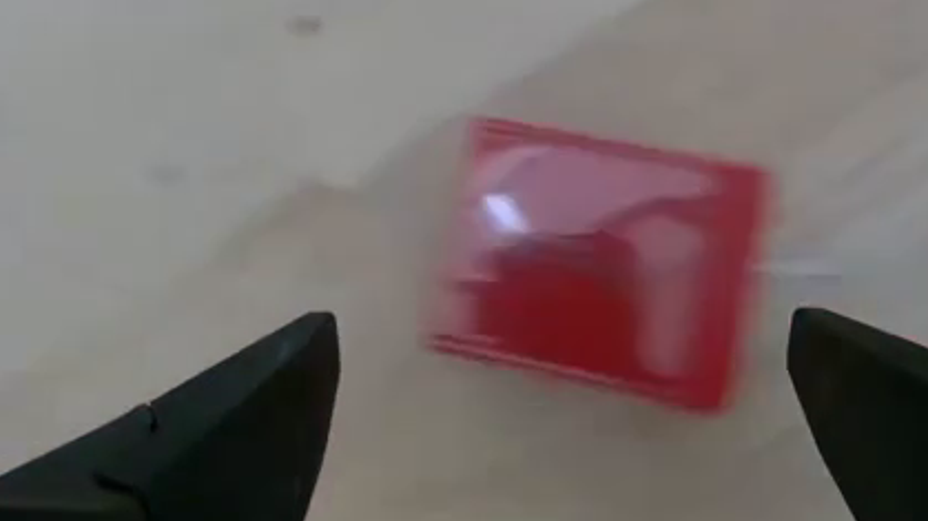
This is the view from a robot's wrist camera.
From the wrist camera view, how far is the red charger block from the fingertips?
2.1 in
